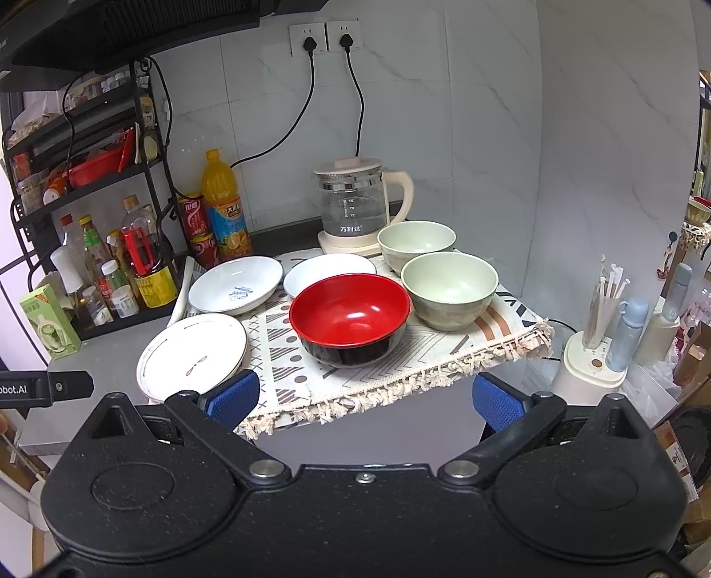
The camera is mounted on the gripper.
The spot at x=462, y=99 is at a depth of 77.7 cm.
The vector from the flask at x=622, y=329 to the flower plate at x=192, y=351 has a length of 89.3 cm.
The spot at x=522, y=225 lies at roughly 109.3 cm from the camera.
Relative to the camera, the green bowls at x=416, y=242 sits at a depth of 66.4 cm.
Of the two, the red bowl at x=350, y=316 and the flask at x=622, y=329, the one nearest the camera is the red bowl.
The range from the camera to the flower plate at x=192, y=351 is 48.1 cm.
